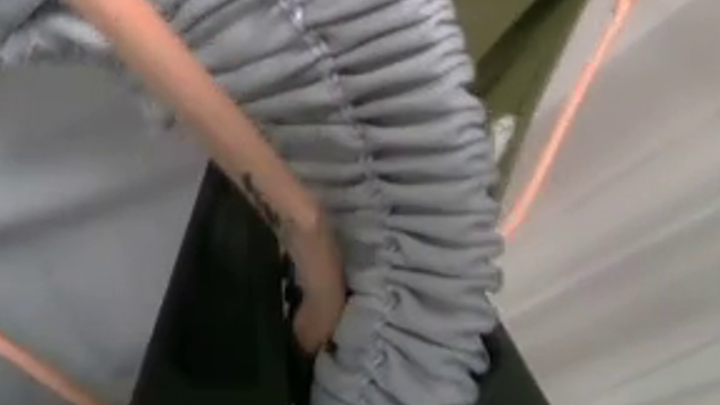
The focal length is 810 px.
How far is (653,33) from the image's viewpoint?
971mm

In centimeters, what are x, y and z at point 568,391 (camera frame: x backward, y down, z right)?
(-127.0, 27.5, 29.9)

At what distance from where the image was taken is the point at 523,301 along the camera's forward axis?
1.238m

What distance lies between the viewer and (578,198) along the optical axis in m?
1.123

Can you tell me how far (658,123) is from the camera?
3.328 ft

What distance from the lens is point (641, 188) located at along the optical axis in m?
1.061

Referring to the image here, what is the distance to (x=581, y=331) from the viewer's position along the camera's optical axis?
3.971ft

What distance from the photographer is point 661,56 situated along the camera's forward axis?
0.977m

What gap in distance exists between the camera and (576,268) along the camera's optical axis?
3.822ft

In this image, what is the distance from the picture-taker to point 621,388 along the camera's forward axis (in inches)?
48.02

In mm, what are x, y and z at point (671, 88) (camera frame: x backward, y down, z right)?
(-986, -134, 351)

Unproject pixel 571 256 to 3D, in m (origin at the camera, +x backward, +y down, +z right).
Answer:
(-1.166, 0.070, 0.280)
